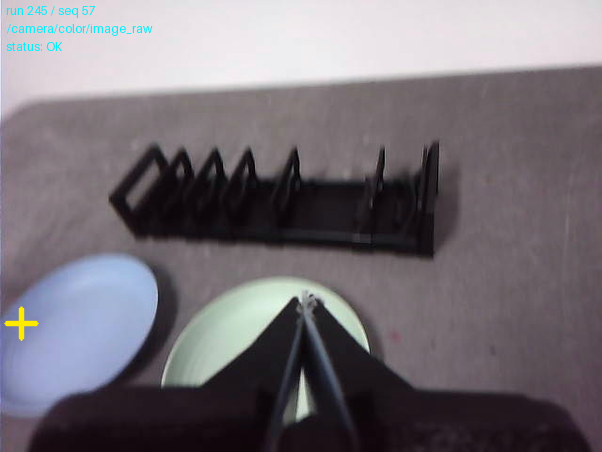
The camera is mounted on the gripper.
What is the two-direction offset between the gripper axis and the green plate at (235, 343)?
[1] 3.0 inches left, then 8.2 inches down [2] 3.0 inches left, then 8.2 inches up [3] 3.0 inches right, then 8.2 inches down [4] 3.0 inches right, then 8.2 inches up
[1] 3.0 inches left, then 8.2 inches down

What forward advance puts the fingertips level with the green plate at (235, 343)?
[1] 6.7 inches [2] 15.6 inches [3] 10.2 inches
[3] 10.2 inches

